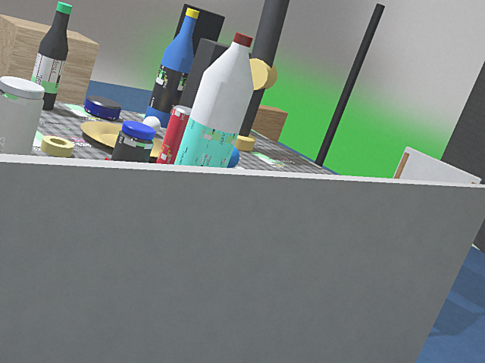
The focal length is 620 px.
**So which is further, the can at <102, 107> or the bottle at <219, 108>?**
the can

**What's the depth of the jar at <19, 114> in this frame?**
95.7 cm

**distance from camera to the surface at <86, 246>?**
67.5 cm

